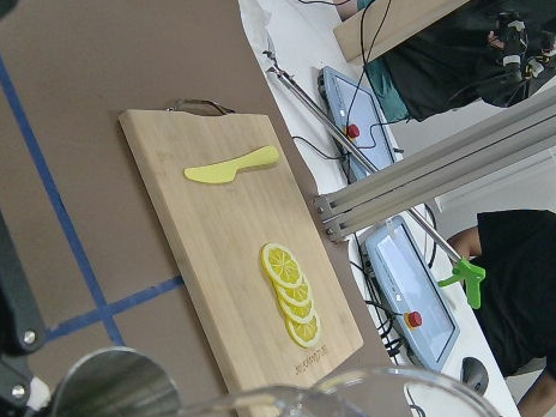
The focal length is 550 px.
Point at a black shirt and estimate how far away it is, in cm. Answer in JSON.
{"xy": [553, 294], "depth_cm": 163.7}
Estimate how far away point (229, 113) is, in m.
0.684
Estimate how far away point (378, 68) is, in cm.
161.6
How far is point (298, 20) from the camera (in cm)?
124.6
